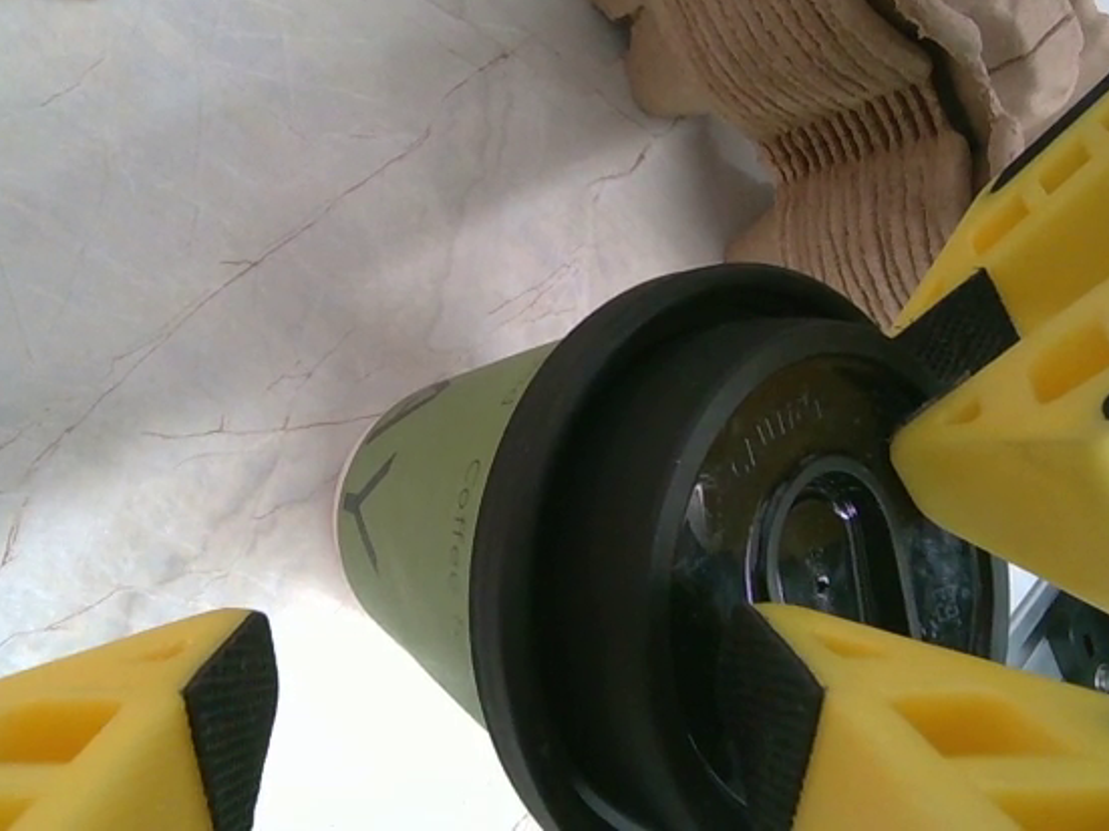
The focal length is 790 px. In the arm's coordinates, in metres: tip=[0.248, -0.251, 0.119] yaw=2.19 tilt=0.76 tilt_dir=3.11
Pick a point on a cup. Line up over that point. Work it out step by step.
Cup: pixel (604, 530)
Spot straight below the gripper: (498, 649)
Offset right in the image ≈ 0.008 m
Offset up in the image ≈ 0.014 m
Image right, in the arm's axes = (cos(yaw), sin(yaw)) = (cos(2.19), sin(2.19)) = (-0.580, 0.814)
Image up, in the arm's axes = (-sin(yaw), cos(yaw)) = (-0.814, -0.580)
Move = offset right × image right + offset up × image up = 0.008 × (-0.580, 0.814) + 0.014 × (-0.814, -0.580) = (-0.016, -0.002) m
Goal = tip + move = (0.248, -0.251) + (-0.016, -0.002) = (0.232, -0.253) m
Length of the move = √((-0.016)² + (-0.002)²) = 0.016 m
Lined up to begin with (within 0.02 m)? 0.016 < 0.02, so yes
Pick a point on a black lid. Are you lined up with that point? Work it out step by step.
Black lid: pixel (665, 532)
Spot straight below the gripper: (498, 649)
Offset right in the image ≈ 0.010 m
Offset up in the image ≈ 0.015 m
Image right, in the arm's axes = (cos(yaw), sin(yaw)) = (cos(2.19), sin(2.19)) = (-0.580, 0.814)
Image up, in the arm's axes = (-sin(yaw), cos(yaw)) = (-0.814, -0.580)
Move = offset right × image right + offset up × image up = 0.010 × (-0.580, 0.814) + 0.015 × (-0.814, -0.580) = (-0.018, -0.001) m
Goal = tip + move = (0.248, -0.251) + (-0.018, -0.001) = (0.230, -0.252) m
Length of the move = √((-0.018)² + (-0.001)²) = 0.018 m
Lined up (within 0.02 m)? 0.018 < 0.02, so yes
